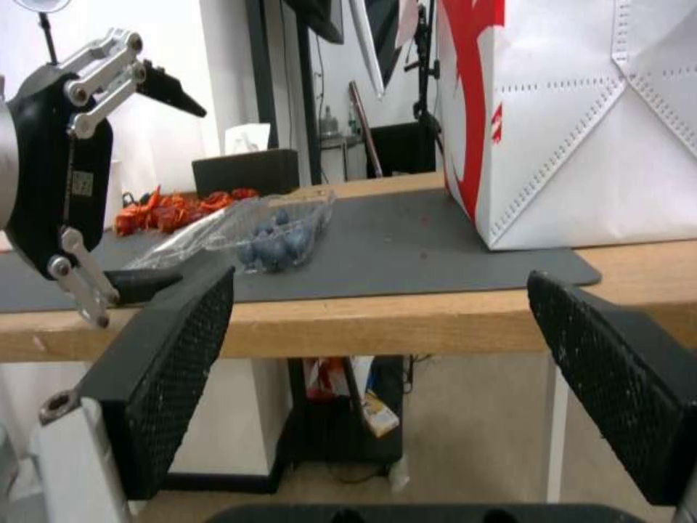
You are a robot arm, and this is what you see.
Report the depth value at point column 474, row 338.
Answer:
22.0 centimeters
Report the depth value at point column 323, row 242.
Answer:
39.9 centimeters
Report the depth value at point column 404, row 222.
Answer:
43.8 centimeters
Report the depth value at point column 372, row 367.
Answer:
151.3 centimeters
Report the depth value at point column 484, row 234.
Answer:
30.1 centimeters
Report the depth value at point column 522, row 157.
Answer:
27.4 centimeters
